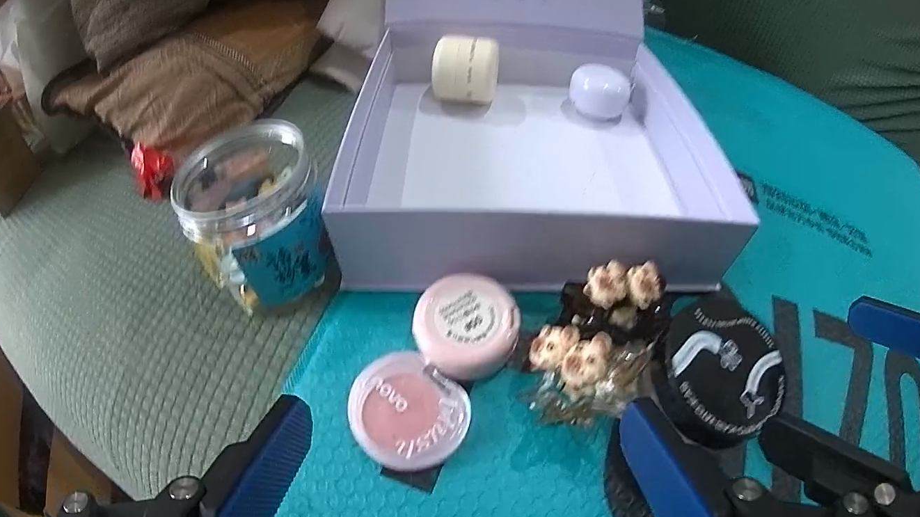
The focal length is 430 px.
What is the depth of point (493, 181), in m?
0.27
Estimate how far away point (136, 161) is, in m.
0.26
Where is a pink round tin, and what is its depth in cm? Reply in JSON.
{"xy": [468, 333], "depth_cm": 18.6}
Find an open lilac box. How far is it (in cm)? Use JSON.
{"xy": [537, 235], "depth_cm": 19.1}
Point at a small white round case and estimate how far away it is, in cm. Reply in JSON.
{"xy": [597, 88], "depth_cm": 29.0}
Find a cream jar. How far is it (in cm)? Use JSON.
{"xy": [465, 66], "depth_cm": 28.3}
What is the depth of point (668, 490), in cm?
8.0
